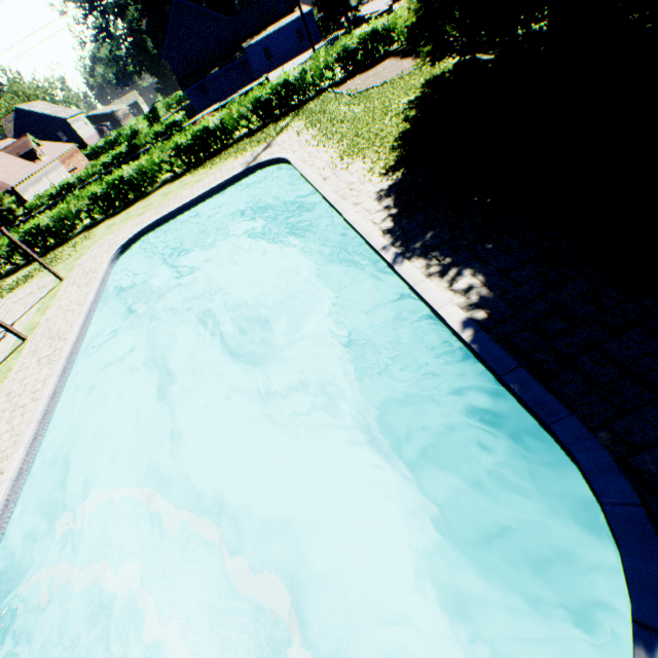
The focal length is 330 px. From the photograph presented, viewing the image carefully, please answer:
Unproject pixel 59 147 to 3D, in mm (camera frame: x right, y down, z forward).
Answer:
(-42195, -28371, 51438)

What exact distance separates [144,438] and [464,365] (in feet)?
31.2

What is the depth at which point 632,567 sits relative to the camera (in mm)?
2934

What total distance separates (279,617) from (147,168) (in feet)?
84.1

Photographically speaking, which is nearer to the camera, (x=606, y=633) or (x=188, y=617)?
(x=606, y=633)

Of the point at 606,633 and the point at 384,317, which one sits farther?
the point at 384,317

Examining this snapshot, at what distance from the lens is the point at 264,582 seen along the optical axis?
5.67m

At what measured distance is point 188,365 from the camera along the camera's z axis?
11984mm

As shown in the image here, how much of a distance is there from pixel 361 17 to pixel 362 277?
149 feet

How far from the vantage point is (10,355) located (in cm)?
1248

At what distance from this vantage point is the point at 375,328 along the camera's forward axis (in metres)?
9.36

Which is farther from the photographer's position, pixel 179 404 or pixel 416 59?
pixel 416 59

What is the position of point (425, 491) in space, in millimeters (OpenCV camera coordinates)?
(1728, 2929, 5914)

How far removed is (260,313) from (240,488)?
6567mm

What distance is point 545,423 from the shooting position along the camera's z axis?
3986mm

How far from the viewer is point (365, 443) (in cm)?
704

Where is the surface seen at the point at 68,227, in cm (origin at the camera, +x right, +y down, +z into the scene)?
(-1813, -705, 2289)

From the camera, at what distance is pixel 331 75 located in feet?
74.7

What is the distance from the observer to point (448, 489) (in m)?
5.79

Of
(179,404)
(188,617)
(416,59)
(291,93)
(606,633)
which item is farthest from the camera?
(291,93)

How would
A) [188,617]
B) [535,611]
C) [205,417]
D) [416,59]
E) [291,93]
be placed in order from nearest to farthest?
1. [535,611]
2. [188,617]
3. [205,417]
4. [416,59]
5. [291,93]

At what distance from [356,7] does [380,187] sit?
46.4 meters

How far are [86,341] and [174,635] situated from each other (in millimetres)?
9976
